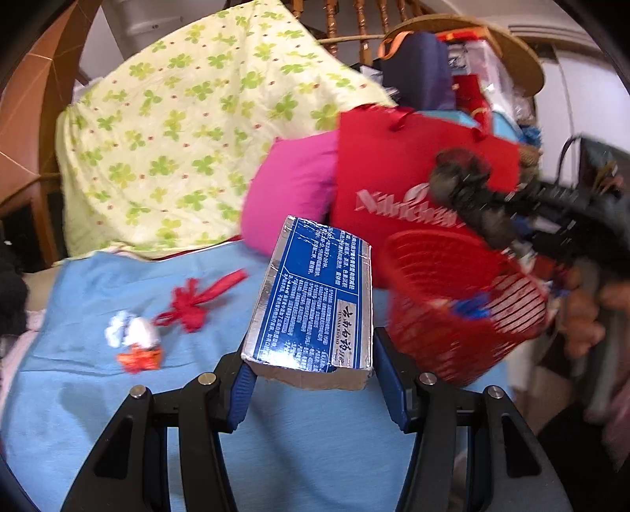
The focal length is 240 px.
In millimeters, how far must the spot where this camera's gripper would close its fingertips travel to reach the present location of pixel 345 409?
166

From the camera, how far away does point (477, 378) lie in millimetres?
237

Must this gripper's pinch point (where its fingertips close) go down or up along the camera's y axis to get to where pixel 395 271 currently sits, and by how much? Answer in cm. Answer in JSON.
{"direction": "up", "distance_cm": 3.3}

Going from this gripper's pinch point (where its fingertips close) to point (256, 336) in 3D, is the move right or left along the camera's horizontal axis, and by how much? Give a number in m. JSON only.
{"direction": "left", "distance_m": 0.022}

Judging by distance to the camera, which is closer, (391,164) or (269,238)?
(391,164)

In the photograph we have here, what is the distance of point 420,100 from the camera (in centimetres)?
58.3

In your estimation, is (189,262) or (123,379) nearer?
(123,379)

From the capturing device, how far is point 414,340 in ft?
0.796

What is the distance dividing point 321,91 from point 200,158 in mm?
594

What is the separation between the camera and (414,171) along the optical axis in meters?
0.328

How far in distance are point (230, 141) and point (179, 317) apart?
2.781 ft

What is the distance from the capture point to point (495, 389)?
6.0 centimetres

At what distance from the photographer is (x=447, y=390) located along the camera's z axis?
0.215ft

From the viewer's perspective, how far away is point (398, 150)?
0.323 metres

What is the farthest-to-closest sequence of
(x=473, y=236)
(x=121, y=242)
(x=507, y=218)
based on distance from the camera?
(x=121, y=242) → (x=473, y=236) → (x=507, y=218)

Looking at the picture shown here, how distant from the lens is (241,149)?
852 mm

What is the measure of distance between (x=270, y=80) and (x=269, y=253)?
662 millimetres

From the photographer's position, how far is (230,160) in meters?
0.920

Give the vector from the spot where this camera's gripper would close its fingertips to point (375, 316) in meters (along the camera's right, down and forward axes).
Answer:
(0.105, 0.042, 0.260)

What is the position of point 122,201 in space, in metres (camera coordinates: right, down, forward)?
(-0.769, -0.277, 0.714)

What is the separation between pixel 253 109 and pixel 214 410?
3.093 ft

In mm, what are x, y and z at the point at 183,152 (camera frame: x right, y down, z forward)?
(-567, -513, 849)

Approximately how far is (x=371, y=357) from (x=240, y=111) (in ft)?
3.227

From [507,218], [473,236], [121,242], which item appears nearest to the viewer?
[507,218]

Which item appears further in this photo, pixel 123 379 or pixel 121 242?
pixel 121 242

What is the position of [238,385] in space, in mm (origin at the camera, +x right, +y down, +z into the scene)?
(-27, 42, 77)
